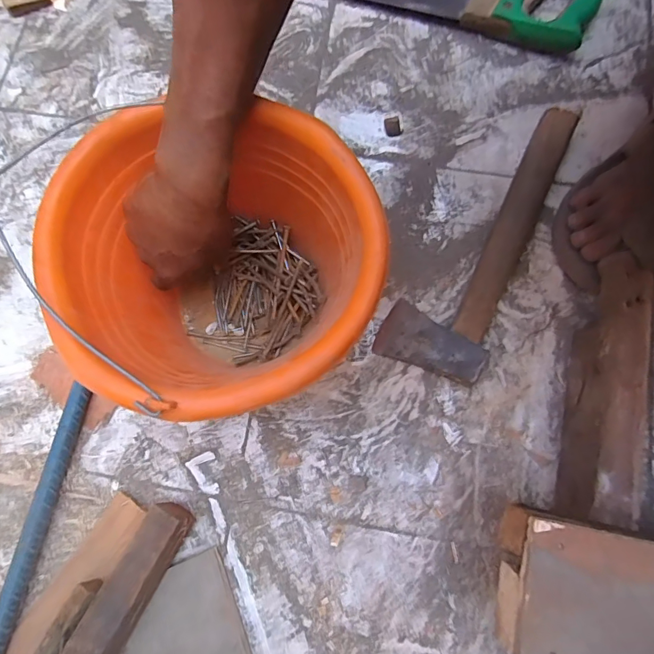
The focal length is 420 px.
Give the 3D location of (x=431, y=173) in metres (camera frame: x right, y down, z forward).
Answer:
(0.122, -0.180, 0.500)

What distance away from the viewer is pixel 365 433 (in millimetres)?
438

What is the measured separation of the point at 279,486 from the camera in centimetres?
42.6

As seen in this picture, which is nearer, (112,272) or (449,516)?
(112,272)

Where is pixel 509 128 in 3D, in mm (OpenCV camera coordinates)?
(218, -238, 512)

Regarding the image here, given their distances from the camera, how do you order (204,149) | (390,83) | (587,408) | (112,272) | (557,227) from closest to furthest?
1. (204,149)
2. (112,272)
3. (587,408)
4. (557,227)
5. (390,83)

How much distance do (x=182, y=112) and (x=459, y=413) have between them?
36.7 centimetres

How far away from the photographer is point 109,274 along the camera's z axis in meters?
0.36

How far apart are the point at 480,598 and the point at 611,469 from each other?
0.17m

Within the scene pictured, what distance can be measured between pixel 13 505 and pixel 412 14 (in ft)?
2.38

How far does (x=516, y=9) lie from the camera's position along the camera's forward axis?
1.670 feet

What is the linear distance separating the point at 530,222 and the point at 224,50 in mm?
355

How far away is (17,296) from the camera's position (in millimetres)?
466

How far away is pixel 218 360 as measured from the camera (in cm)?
44.1

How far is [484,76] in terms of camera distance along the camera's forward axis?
1.733 ft

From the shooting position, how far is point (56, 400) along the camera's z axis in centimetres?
43.9

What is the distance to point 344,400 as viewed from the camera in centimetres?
44.5

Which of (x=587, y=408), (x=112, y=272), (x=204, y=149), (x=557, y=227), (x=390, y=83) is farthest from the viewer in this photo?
(x=390, y=83)

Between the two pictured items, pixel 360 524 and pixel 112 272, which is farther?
pixel 360 524

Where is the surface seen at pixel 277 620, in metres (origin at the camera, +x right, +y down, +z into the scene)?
(-0.047, 0.275, 0.399)

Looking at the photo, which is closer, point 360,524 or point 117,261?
point 117,261

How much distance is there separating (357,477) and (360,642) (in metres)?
0.14

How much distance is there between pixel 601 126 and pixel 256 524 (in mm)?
594
